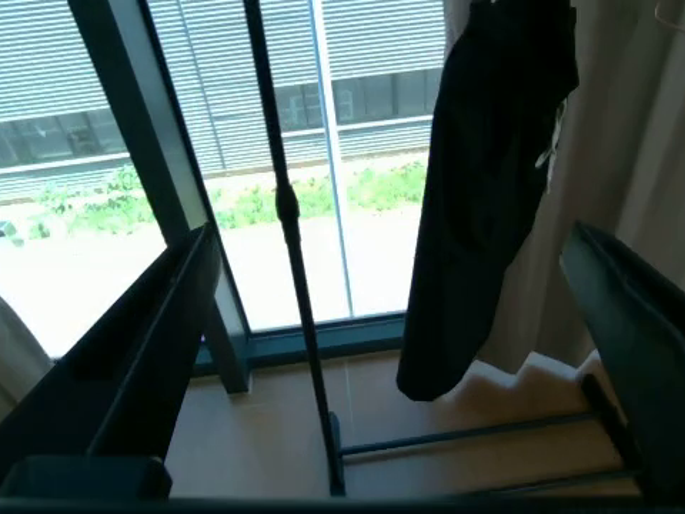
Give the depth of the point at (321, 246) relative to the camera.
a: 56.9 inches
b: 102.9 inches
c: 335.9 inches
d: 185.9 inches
a
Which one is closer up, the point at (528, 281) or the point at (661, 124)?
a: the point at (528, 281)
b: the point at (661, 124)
b
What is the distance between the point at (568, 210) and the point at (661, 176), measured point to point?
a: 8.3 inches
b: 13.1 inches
a
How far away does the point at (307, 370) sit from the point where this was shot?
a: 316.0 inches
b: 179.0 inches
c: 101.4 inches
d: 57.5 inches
d
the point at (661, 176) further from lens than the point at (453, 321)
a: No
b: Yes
b
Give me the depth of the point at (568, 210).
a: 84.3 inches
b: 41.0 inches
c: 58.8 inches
b
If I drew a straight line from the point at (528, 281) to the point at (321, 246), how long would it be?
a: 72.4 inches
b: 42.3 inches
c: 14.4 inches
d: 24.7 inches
d
